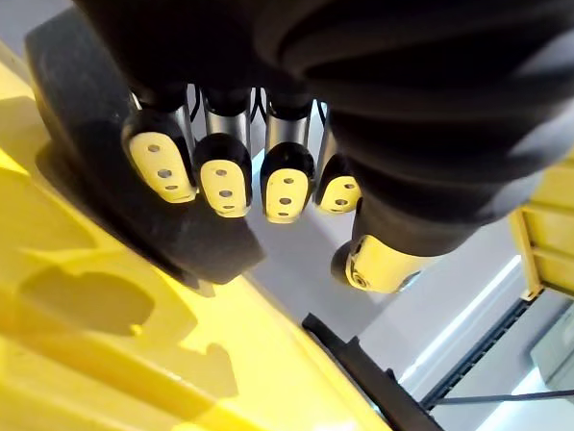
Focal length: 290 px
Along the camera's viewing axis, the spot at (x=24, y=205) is 7.9 cm out.
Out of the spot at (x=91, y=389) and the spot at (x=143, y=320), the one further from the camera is the spot at (x=143, y=320).
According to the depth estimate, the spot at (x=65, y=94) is 11.3 cm from the camera.
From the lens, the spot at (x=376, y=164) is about 6.2 cm away.
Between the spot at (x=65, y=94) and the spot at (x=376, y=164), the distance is 11.9 cm.
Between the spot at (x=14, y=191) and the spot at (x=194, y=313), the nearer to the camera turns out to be the spot at (x=14, y=191).
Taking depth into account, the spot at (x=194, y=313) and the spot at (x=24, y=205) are 6.6 cm apart.
